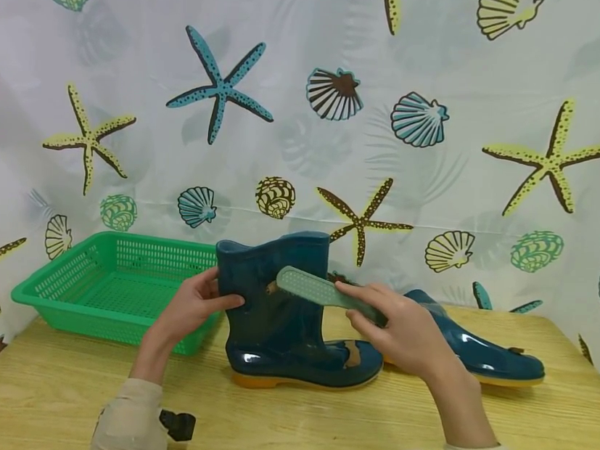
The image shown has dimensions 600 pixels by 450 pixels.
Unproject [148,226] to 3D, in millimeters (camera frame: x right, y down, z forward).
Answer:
(-337, 3, 781)

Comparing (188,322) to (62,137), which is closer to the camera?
(188,322)

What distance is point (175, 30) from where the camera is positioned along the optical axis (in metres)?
0.585

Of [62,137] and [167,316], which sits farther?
[62,137]

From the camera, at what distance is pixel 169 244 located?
0.752 metres

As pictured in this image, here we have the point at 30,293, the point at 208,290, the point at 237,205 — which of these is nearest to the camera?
the point at 208,290

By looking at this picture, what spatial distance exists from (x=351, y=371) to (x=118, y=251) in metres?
0.544

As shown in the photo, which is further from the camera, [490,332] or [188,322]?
[490,332]

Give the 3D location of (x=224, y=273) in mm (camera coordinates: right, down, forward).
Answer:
(-100, 72, 478)

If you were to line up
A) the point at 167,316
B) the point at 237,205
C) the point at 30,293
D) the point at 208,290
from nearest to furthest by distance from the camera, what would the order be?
1. the point at 167,316
2. the point at 208,290
3. the point at 30,293
4. the point at 237,205

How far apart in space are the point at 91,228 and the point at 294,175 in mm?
455

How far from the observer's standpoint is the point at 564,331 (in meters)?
0.763

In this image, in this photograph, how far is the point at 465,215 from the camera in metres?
0.728

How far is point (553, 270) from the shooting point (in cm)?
76.2

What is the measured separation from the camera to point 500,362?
636 millimetres

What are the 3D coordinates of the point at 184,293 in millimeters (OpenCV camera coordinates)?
(-154, 101, 474)

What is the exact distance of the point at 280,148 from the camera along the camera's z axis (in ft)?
2.198

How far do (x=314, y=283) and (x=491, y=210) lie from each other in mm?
431

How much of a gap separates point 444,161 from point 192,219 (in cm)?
51.1

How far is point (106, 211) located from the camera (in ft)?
2.454

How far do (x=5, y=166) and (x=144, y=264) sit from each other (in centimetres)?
35.2

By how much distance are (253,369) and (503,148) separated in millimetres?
579

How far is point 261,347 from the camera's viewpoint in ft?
1.779
